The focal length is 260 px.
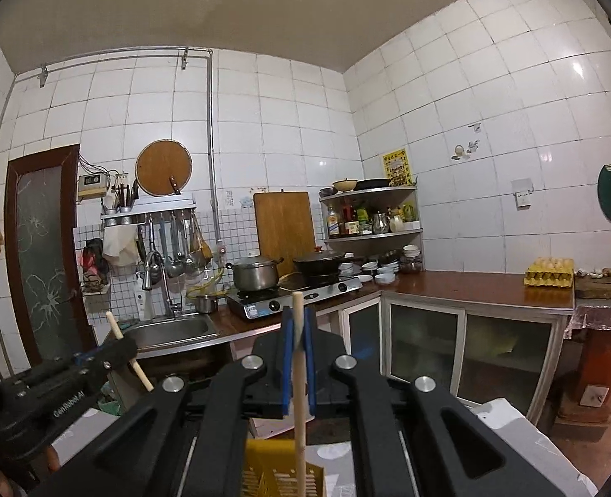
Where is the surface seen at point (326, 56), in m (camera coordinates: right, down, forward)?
(0.212, -1.746, 1.864)

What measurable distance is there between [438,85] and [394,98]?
0.433 meters

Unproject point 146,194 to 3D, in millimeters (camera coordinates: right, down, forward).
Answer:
(-949, -323, 1303)

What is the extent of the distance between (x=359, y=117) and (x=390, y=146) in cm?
48.0

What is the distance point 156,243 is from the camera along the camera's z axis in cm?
130.3

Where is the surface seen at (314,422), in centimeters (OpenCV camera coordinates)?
(5.8, 101.0, 124.3)

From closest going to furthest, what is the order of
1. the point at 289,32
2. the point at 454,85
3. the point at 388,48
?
the point at 454,85, the point at 289,32, the point at 388,48

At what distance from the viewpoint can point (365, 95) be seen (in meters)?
2.006

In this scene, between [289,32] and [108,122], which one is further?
[289,32]

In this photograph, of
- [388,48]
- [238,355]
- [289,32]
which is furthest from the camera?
[388,48]

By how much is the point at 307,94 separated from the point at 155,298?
1.965 metres

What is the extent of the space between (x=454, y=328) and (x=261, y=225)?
131.1cm

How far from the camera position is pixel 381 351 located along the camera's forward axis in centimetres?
147.8

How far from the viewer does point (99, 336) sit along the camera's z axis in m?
1.125

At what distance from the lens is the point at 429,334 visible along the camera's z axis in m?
1.216

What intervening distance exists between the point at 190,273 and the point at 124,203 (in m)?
0.577

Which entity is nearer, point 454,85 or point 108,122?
point 108,122

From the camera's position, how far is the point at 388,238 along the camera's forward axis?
1949 mm

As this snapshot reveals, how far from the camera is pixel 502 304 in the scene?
834mm

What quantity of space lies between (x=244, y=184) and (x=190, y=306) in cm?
85.9

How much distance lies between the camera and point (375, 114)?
1.962m

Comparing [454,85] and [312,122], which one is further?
[312,122]

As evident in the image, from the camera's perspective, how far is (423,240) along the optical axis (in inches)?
70.73
